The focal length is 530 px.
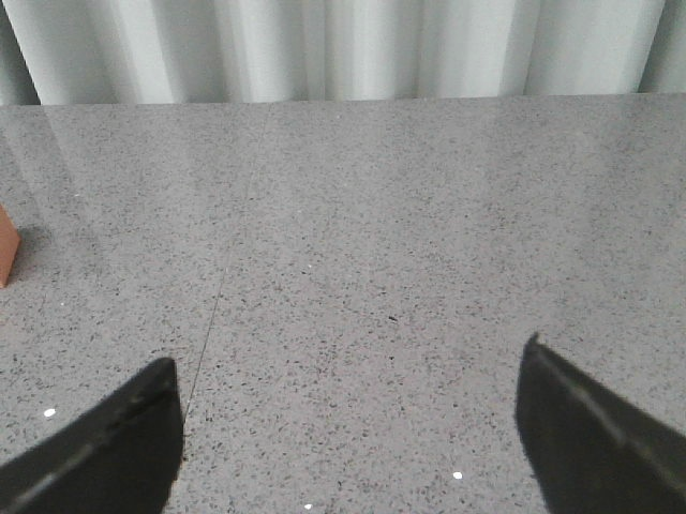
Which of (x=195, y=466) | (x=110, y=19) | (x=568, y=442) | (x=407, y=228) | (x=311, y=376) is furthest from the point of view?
(x=110, y=19)

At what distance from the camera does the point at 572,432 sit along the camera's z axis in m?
0.090

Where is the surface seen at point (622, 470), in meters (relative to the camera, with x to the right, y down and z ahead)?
(0.040, 0.032, 0.075)

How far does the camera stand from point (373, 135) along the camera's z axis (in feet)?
1.865

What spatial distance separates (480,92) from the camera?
0.650 m

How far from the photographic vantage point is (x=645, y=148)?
0.534 meters

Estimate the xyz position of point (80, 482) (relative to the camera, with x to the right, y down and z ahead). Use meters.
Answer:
(-0.036, 0.033, 0.073)

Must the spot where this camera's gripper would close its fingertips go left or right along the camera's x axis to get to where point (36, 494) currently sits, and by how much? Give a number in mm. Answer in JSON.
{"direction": "left", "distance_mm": 41}

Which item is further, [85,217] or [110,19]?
[110,19]

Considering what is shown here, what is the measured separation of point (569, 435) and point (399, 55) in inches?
23.24

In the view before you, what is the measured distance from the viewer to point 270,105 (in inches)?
24.89

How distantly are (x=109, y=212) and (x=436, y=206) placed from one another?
0.939 ft

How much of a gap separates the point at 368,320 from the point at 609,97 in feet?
1.511

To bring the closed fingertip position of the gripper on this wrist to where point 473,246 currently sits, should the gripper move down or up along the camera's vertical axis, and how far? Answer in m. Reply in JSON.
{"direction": "up", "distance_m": 0.030}

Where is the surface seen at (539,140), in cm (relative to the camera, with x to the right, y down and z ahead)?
(20.8, -10.8, 55.1)

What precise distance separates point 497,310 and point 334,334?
0.114m

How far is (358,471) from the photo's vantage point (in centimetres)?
27.6

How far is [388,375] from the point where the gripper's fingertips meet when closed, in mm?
214

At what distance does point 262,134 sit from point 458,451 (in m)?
0.398

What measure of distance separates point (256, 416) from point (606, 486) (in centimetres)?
24.7

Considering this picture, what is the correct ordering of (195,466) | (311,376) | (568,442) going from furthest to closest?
(311,376) > (195,466) > (568,442)

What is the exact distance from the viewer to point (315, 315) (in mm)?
363

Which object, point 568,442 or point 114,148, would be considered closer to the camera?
point 568,442

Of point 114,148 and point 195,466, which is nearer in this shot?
point 195,466

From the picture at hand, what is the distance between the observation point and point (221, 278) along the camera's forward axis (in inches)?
15.46

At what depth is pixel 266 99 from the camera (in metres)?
0.646

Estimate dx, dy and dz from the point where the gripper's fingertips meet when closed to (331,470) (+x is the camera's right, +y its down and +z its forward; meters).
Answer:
(-0.007, 0.086, 0.160)
